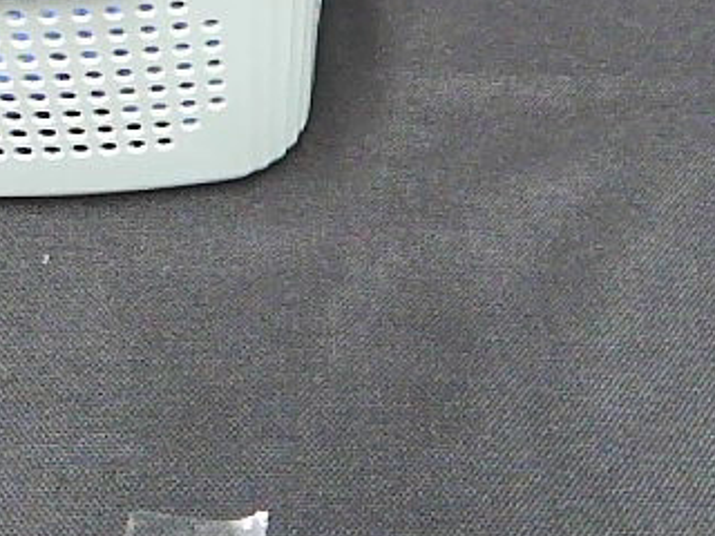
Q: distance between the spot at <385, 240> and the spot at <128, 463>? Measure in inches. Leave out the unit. 5.0
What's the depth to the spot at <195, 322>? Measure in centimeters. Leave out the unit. 41.2
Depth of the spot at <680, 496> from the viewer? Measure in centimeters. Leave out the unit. 38.6
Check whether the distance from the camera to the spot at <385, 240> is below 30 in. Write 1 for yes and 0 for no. 1
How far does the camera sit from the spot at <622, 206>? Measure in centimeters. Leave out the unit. 45.0
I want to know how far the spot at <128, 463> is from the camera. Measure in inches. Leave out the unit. 15.1
